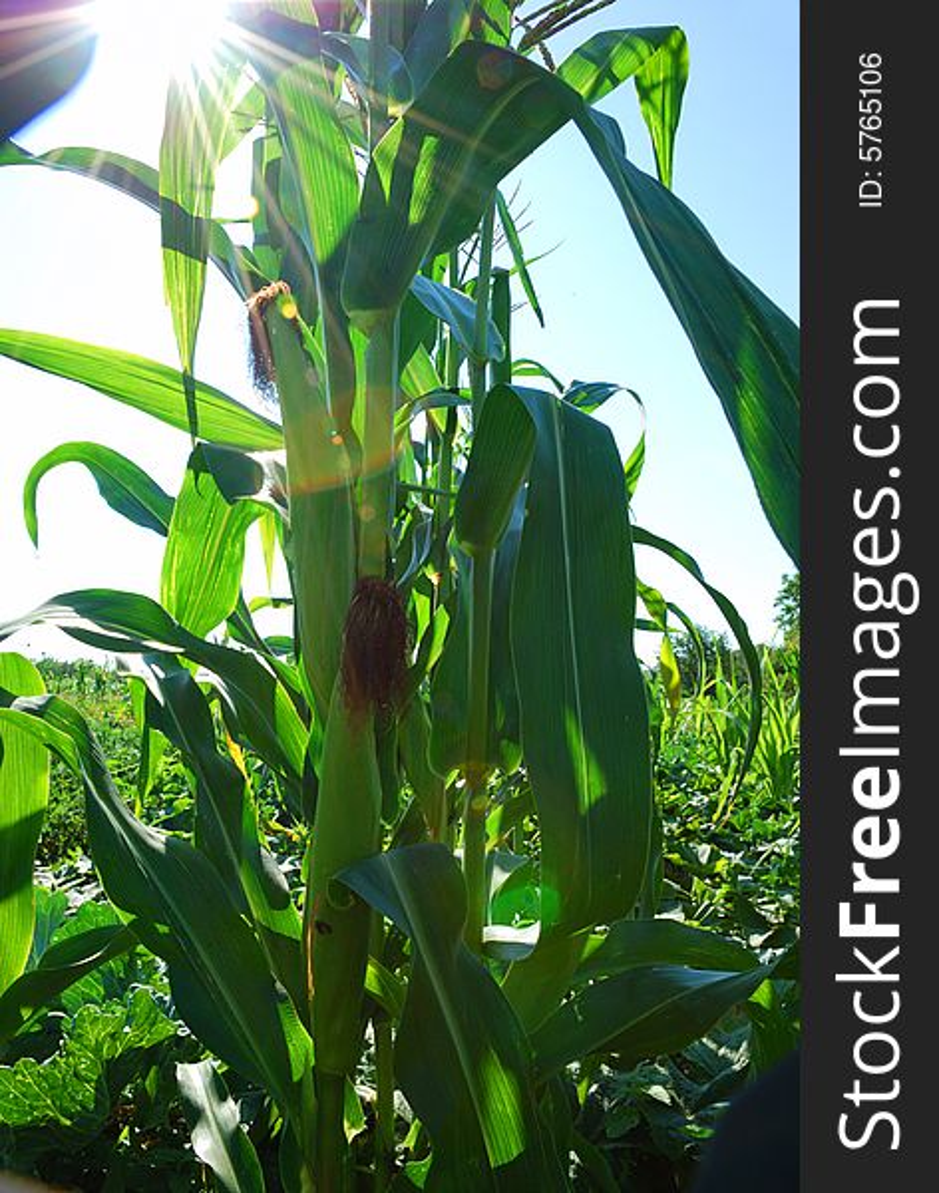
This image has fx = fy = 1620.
How about the brown corn silk tassel at (375,647), does it exceed 8.8 centimeters across?
=> No
What does the broad green leaf at (581,675) measure across? Roughly is fine.
=> About 7 centimeters.
Let's figure out how wide the corn ear at (341,919) is. Roughly is fine.
=> Something like 4 centimeters.
Determine the length of the brown corn silk tassel at (375,647). Roughly is fine.
=> 9 centimeters or so.
